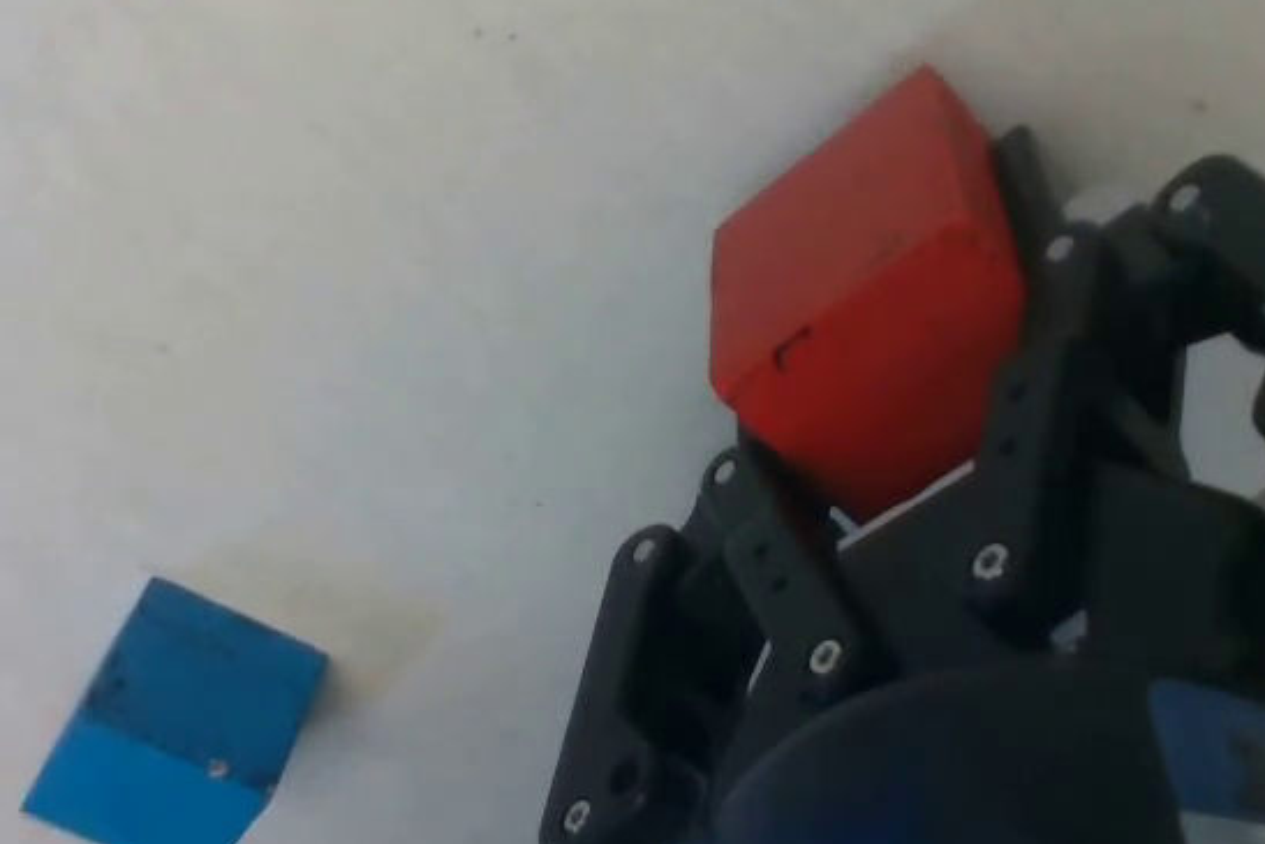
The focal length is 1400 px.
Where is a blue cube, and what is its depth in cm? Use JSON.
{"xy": [174, 727], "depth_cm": 34.7}
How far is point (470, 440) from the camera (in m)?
0.336
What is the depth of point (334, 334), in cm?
31.8
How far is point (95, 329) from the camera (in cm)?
32.1
